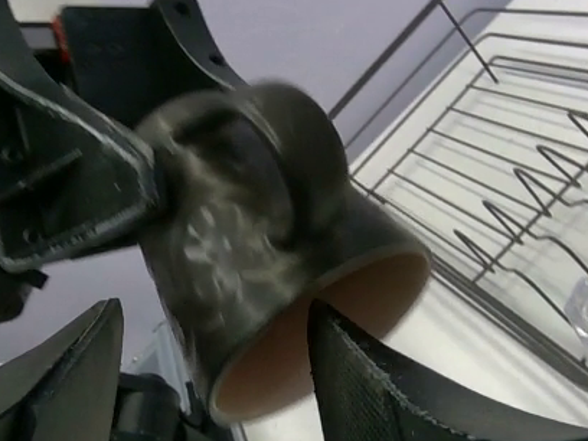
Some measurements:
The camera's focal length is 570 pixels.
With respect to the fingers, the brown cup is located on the right.
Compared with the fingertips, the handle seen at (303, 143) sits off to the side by 0.8in right.
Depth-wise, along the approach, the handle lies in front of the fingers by 0.3in.
